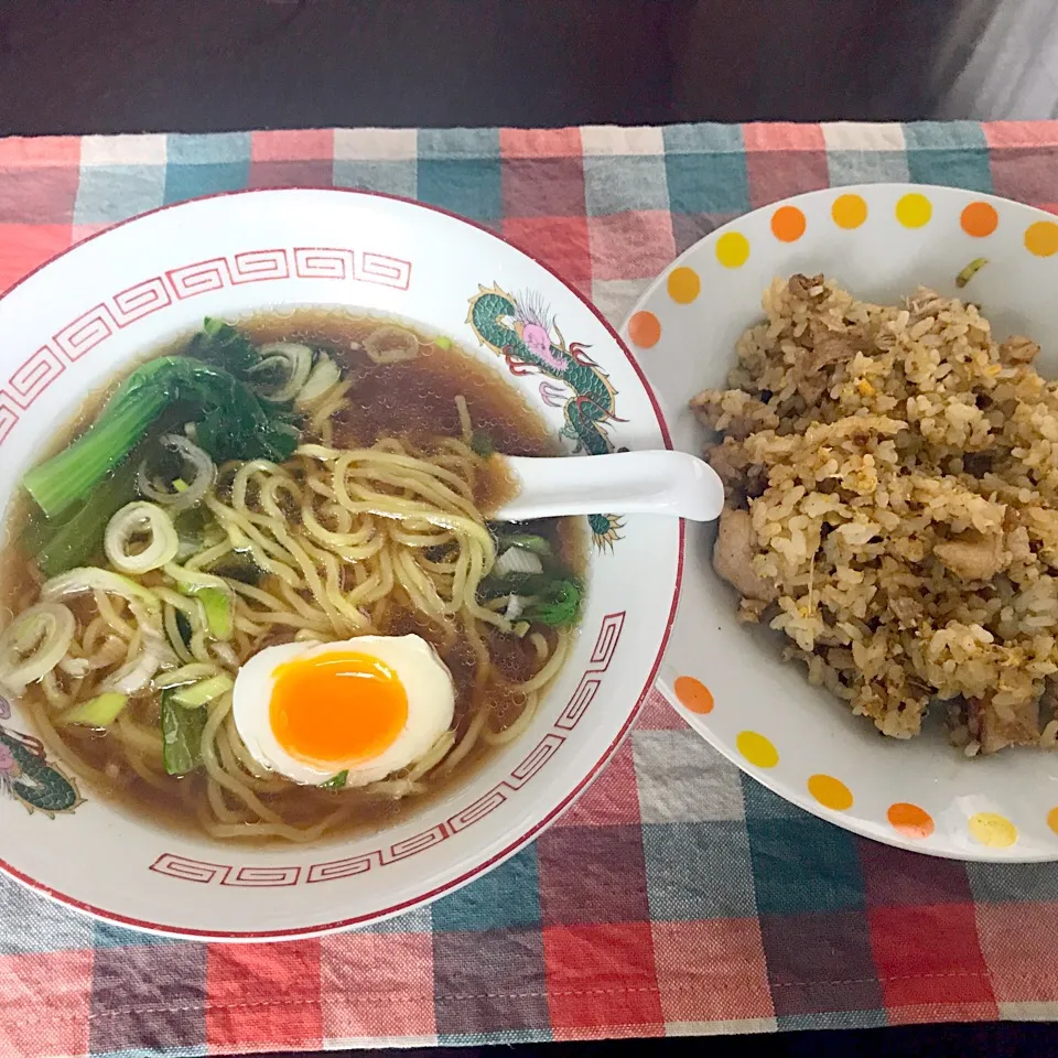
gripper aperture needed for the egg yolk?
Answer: Probably around 1.1 in.
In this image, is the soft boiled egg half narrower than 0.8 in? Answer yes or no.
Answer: No.
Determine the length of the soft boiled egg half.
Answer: Roughly 2.3 in at its longest.
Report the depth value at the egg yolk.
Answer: Maybe 13.7 in.
